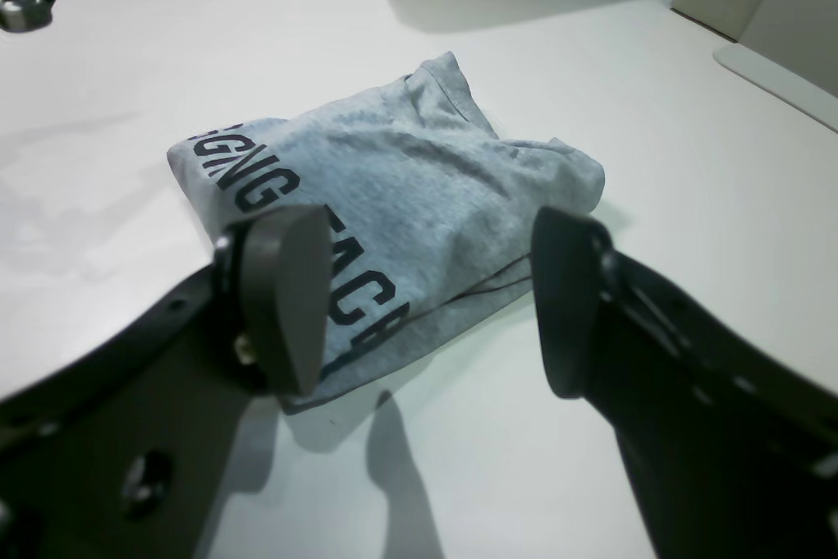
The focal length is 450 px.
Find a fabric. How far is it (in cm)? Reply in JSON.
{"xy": [432, 190], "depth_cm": 22.7}
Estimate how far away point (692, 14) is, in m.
0.485
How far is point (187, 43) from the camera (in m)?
0.354
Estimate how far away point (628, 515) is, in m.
0.195
